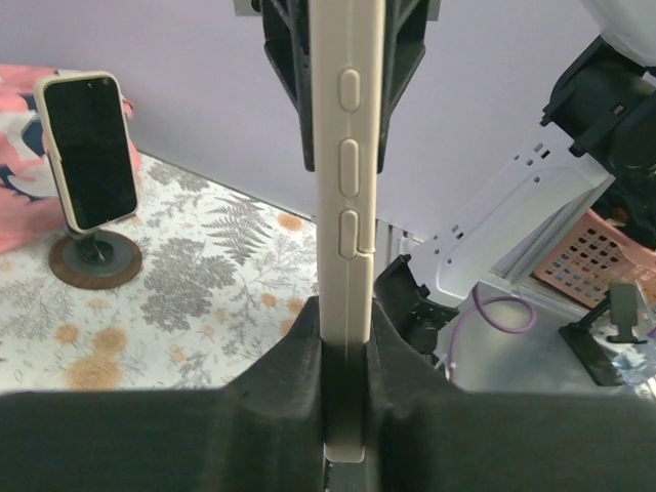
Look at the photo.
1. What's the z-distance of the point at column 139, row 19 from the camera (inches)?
~26.1 inches
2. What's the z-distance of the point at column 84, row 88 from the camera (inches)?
~16.2 inches
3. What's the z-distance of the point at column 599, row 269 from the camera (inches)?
~30.7 inches
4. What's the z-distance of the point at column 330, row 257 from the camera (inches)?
~3.8 inches
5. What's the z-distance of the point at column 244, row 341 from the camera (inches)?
~20.0 inches
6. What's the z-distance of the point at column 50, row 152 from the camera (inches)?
~16.2 inches
